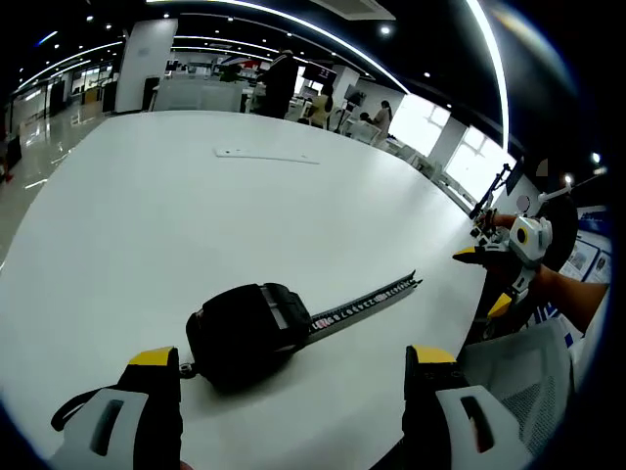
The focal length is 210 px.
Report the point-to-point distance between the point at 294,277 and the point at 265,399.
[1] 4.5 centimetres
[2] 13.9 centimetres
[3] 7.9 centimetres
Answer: [2]
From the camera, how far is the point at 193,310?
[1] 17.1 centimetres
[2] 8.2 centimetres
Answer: [1]
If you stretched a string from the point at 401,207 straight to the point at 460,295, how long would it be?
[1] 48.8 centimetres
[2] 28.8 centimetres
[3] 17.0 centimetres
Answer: [2]
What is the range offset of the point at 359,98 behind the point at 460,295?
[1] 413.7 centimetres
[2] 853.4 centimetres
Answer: [1]
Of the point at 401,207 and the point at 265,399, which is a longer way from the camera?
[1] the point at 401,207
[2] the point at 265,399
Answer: [1]
